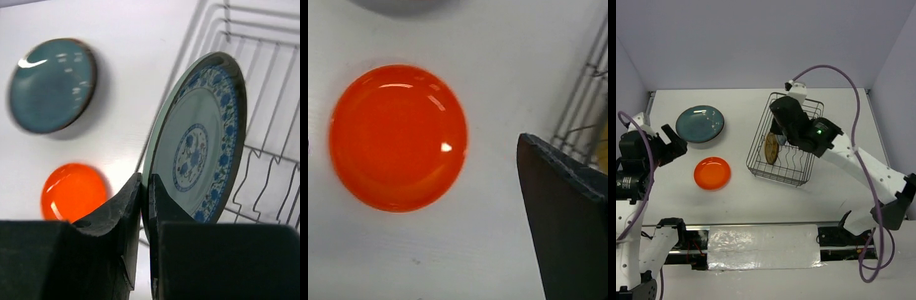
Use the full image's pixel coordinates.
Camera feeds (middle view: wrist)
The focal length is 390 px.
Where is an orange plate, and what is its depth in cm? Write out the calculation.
Position in the image: (396, 136)
Edge pixels: (398, 64), (398, 212)
Size in the image = 212 - 64 = 148 px
Real size ≈ 15.1 cm
Distance = focal length · real size / size in the image = 390 · 15.1 / 148 = 39.8 cm
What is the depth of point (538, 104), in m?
0.485
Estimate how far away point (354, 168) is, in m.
0.385
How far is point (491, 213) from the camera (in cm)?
44.5
